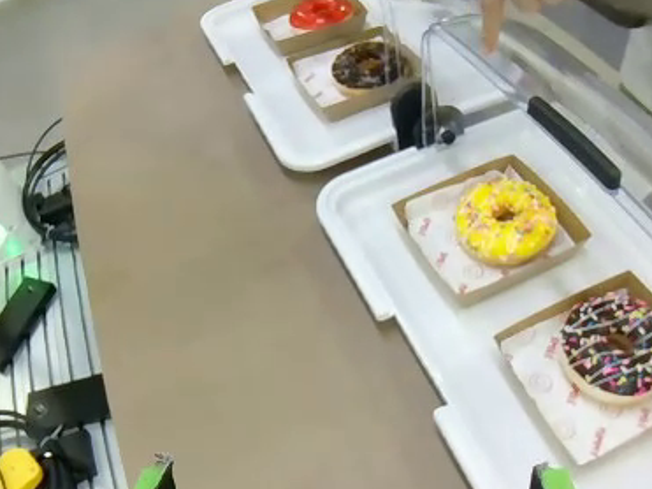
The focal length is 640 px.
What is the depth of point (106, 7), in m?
3.09
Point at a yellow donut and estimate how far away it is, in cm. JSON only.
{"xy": [505, 220], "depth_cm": 58.5}
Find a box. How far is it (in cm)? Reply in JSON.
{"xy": [498, 278], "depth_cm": 55.9}
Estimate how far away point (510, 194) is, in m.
0.57
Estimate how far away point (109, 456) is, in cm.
69.3
